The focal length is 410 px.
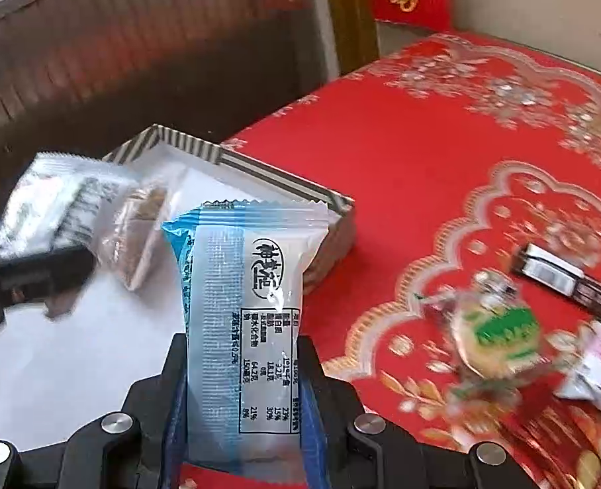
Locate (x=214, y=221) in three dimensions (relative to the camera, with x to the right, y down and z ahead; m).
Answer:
(-0.023, -0.006, 0.108)

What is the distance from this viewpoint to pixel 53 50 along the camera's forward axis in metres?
0.380

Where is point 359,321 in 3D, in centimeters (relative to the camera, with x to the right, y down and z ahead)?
(3.4, 4.3, 22.7)

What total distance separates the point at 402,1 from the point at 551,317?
59.4cm

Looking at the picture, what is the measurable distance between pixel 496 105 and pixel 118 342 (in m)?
0.411

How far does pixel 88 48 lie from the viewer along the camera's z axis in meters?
0.412

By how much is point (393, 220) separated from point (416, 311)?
0.076 meters

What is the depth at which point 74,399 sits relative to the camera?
20.4cm

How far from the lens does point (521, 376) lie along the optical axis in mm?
166

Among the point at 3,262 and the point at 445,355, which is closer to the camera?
the point at 3,262

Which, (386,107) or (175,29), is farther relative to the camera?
(175,29)

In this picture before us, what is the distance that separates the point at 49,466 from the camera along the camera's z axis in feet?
0.196

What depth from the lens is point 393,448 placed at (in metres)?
0.071

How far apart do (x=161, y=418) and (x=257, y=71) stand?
63.6cm

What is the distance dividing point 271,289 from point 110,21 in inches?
19.06

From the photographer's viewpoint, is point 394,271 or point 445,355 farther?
point 394,271

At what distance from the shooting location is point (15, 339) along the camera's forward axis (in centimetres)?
23.8

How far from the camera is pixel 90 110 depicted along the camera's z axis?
45.2 cm

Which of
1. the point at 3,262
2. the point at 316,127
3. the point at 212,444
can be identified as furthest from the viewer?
the point at 316,127

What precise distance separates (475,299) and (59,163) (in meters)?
0.215

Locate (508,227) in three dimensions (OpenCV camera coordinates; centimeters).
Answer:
(14.6, -1.2, 26.0)

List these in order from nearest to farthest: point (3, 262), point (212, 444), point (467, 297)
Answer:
1. point (212, 444)
2. point (3, 262)
3. point (467, 297)

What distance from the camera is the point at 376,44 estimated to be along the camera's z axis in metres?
0.710
